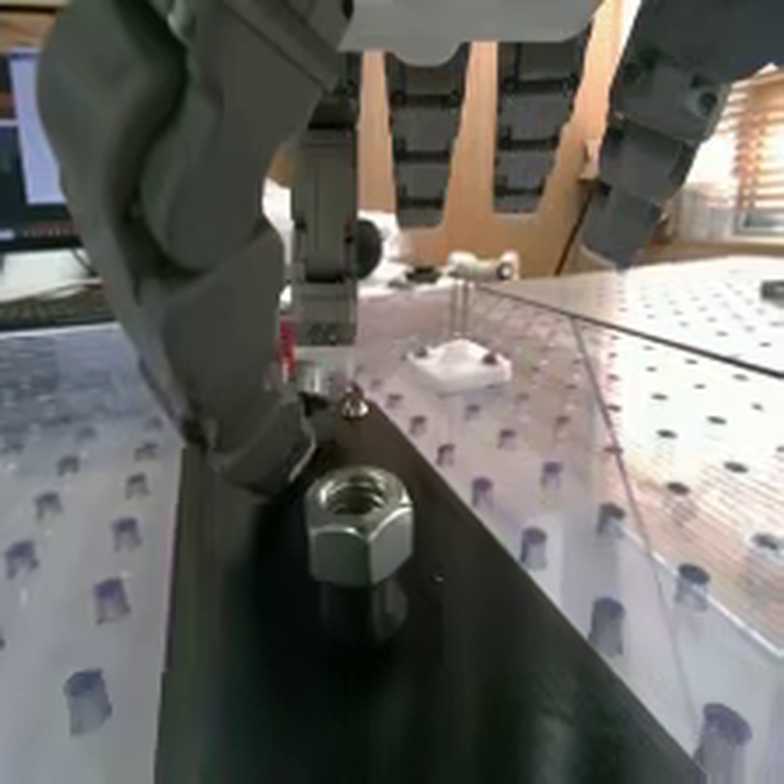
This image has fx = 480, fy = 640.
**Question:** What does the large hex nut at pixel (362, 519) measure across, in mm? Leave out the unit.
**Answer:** 17

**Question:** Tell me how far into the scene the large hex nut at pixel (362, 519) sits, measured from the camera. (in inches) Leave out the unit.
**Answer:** 3.1

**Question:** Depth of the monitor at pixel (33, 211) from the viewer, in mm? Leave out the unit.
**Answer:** 875

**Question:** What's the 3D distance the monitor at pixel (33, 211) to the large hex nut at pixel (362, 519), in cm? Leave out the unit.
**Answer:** 106.9

